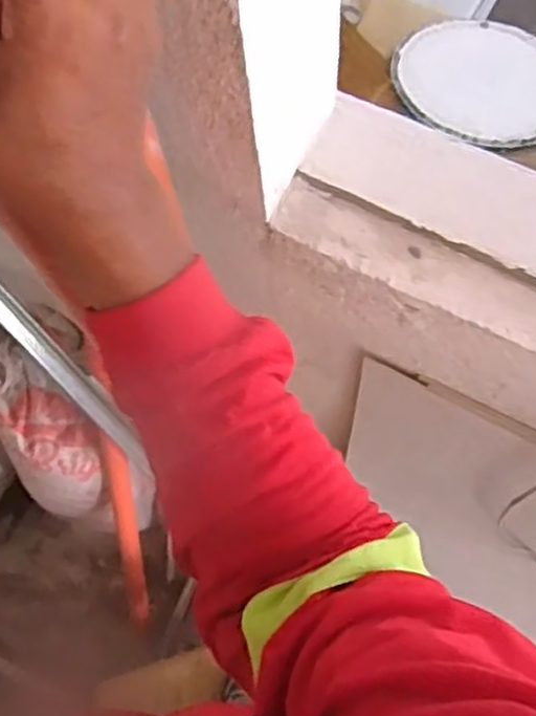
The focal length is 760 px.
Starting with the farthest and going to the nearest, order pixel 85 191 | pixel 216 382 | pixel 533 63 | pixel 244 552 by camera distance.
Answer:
pixel 533 63
pixel 244 552
pixel 216 382
pixel 85 191

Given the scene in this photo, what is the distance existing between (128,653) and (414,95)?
1.493 metres

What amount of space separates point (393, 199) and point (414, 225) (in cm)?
2.8

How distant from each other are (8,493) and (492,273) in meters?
1.693

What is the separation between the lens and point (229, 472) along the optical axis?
1.184 feet

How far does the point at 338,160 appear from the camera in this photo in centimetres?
64.6

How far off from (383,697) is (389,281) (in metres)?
0.391

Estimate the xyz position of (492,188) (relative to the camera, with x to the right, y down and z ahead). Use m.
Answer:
(0.191, -0.145, 0.635)

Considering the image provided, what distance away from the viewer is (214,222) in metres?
0.698

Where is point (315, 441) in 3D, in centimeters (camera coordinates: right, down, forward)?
(2.4, 4.2, 38.1)

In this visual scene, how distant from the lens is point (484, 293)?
60.5 centimetres

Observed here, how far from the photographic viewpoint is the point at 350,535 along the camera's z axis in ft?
1.251

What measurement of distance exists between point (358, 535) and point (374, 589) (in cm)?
5.2

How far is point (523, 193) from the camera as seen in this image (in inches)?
24.90

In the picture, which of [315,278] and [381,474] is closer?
[315,278]

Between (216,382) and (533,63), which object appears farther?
(533,63)

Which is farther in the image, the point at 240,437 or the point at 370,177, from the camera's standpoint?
the point at 370,177

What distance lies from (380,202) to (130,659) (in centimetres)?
163.0

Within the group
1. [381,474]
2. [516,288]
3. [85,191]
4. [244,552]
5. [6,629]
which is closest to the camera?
[85,191]

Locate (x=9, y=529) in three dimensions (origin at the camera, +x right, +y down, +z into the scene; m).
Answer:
(-0.671, 0.446, 2.008)

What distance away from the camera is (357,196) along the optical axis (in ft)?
2.102

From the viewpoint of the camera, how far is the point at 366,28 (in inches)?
50.76

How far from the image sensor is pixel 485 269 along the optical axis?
614 mm
